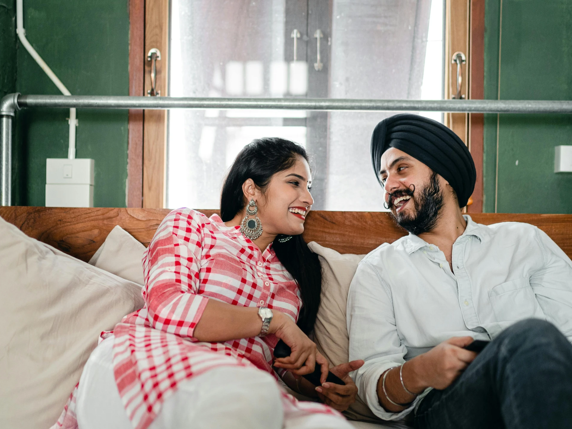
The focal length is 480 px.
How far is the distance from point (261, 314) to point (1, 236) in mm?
635

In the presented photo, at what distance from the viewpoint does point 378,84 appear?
78.1 inches

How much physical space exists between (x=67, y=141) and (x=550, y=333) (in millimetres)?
1739

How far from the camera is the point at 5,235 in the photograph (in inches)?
43.4

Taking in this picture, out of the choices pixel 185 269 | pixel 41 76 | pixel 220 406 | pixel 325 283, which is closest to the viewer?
pixel 220 406

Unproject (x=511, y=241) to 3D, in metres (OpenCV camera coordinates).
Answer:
(0.60, 0.07, 1.29)

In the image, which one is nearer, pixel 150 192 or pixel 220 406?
pixel 220 406

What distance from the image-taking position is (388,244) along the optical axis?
1.35m

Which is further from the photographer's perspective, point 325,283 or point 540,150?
point 540,150

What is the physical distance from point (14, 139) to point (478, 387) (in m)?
1.74

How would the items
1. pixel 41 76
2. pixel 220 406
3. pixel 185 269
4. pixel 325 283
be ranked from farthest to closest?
pixel 41 76, pixel 325 283, pixel 185 269, pixel 220 406

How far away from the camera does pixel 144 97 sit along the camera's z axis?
1600 millimetres

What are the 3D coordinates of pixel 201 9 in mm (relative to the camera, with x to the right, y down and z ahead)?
(-348, -839, 1955)

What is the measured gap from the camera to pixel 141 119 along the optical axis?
1.87m

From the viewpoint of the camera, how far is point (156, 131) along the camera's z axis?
188 cm

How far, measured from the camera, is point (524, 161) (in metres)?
1.91

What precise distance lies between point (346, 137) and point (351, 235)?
62cm

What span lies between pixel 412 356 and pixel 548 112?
1.07 meters

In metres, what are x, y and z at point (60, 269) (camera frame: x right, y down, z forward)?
(-0.55, 0.13, 1.15)

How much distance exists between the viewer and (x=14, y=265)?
1.08 meters

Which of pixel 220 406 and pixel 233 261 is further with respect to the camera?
pixel 233 261

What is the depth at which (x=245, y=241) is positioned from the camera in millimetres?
1315

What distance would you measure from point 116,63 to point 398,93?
44.9 inches
